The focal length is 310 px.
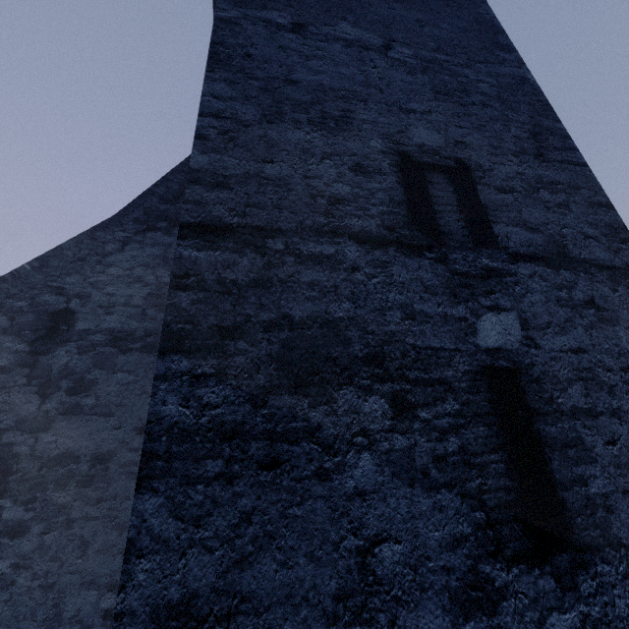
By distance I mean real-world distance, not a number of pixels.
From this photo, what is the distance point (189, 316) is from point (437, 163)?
214 cm

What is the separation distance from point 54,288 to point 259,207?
11.7ft

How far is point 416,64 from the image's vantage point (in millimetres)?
3021

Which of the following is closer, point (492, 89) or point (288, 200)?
point (288, 200)

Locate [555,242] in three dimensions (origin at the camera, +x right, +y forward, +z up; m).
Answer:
(1.75, 2.29, 0.52)

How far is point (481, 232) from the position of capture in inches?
85.4

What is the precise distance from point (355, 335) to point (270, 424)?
60 centimetres

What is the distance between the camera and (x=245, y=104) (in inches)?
88.6

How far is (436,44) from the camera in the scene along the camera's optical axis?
10.8 ft

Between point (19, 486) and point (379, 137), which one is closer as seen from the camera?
point (379, 137)

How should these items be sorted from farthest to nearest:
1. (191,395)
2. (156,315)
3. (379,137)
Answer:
1. (156,315)
2. (379,137)
3. (191,395)

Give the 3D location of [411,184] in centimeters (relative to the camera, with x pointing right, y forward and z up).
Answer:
(69, 224, 93)

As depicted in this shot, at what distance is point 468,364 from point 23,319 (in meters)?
4.69

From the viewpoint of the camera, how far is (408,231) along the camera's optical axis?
6.66ft

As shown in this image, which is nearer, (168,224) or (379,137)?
(379,137)

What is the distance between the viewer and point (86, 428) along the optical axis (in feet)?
11.0

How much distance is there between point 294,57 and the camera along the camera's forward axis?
2.64 metres

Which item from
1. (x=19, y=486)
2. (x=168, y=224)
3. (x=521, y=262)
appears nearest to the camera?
(x=521, y=262)

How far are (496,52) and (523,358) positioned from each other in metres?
3.72

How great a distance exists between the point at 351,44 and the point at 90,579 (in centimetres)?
547

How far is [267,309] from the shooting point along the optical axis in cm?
159

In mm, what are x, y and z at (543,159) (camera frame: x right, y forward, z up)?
(1990, 2738, 1348)

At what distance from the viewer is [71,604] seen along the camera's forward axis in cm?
277
